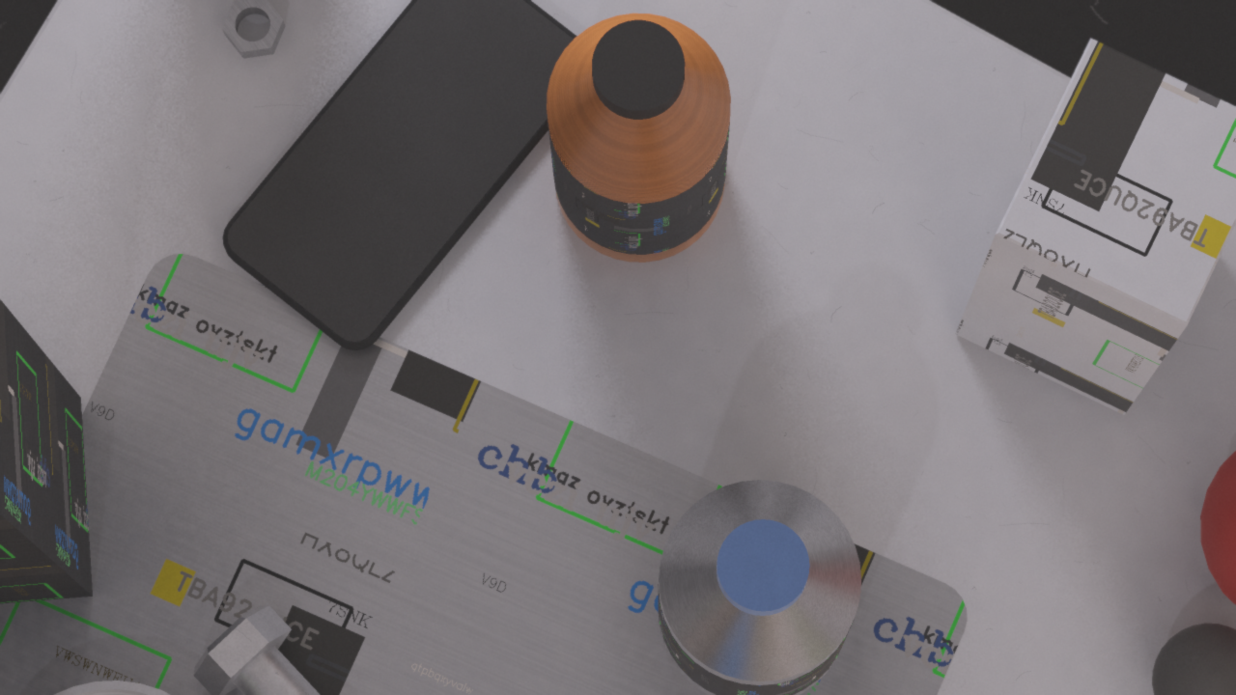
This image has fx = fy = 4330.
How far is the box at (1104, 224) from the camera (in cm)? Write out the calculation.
True span ≈ 6.6 cm
Edges: (1020, 184), (1210, 275)
Span in pixels = √((1210 − 1020)² + (275 − 184)²) = 211 px
Depth = focal length × true span ÷ span in pixels = 4330 × 6.6 ÷ 211 = 135.4 cm
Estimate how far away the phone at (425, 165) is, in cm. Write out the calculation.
True span ≈ 6.8 cm
Edges: (336, 92), (481, 211)
Span in pixels = √((481 − 336)² + (211 − 92)²) = 188 px
Depth = focal length × true span ÷ span in pixels = 4330 × 6.8 ÷ 188 = 156.6 cm
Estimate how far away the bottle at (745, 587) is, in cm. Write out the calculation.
True span ≈ 6.7 cm
Edges: (659, 587), (860, 587)
Span in pixels = 860 − 659 = 201 px
Depth = focal length × true span ÷ span in pixels = 4330 × 6.7 ÷ 201 = 144.3 cm
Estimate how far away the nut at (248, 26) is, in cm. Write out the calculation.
True span ≈ 2.1 cm
Edges: (227, 17), (279, 39)
Span in pixels = √((279 − 227)² + (39 − 17)²) = 56 px
Depth = focal length × true span ÷ span in pixels = 4330 × 2.1 ÷ 56 = 162.4 cm
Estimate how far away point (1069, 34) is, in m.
2.307
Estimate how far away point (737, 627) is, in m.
1.422
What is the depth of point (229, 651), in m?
1.504
